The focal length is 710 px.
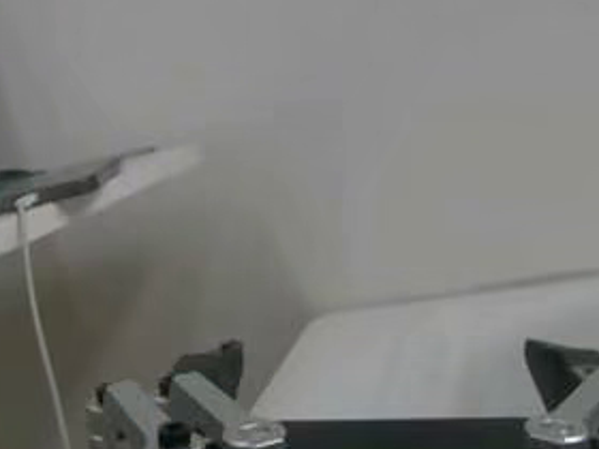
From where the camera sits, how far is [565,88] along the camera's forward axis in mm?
646

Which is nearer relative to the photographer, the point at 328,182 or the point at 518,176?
the point at 518,176

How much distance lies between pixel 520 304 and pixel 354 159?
220 millimetres

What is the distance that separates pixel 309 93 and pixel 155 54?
0.577 ft

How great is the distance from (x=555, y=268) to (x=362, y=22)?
31.2 centimetres

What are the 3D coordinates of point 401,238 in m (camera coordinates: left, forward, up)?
(-0.107, 0.732, -0.014)

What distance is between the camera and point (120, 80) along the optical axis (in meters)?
0.78

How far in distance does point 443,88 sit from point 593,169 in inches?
6.48

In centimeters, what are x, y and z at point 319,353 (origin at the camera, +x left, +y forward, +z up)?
(-2.0, 65.9, -11.9)

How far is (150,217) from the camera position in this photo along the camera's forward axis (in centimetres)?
81.0

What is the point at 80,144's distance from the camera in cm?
81.3

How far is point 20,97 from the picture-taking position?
820mm

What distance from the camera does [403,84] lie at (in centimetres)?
69.0

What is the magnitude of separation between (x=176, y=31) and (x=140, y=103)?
0.09 metres

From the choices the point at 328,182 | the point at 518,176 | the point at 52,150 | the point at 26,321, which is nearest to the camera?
the point at 518,176

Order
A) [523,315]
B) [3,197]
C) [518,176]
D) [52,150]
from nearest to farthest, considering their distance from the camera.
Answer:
[3,197], [523,315], [518,176], [52,150]

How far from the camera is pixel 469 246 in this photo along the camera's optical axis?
71.3cm

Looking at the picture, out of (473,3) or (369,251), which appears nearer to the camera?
(473,3)

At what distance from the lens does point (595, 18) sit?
622 mm

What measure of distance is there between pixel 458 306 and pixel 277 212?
217 millimetres

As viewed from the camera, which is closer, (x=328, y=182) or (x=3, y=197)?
(x=3, y=197)

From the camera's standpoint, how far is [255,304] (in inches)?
31.49

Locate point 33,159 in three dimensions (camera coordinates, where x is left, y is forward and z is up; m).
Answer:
(0.308, 0.835, 0.077)
